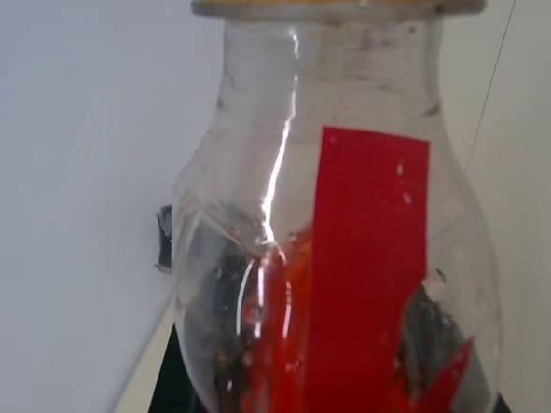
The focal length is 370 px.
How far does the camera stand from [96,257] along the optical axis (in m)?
0.50

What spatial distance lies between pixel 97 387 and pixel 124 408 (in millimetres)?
49

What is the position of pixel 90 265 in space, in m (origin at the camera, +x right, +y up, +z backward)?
(-0.255, -0.081, -0.499)

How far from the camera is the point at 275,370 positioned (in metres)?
0.07

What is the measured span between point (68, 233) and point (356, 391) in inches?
19.97

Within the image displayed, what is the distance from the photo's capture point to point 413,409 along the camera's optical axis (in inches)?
2.49

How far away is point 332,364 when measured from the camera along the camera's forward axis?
7.3 cm

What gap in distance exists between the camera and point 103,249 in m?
0.51

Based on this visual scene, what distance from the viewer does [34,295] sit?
1.500ft

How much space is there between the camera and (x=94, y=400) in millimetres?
493

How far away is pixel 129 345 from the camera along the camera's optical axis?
52.2 cm

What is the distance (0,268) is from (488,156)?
0.55 m

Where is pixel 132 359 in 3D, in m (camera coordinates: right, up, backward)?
(-0.207, -0.223, -0.524)

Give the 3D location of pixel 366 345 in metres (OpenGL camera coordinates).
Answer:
(0.026, -0.040, -0.104)

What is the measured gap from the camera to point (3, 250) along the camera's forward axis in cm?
44.0

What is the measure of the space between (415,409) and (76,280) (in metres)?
0.52

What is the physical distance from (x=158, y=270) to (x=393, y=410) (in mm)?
531
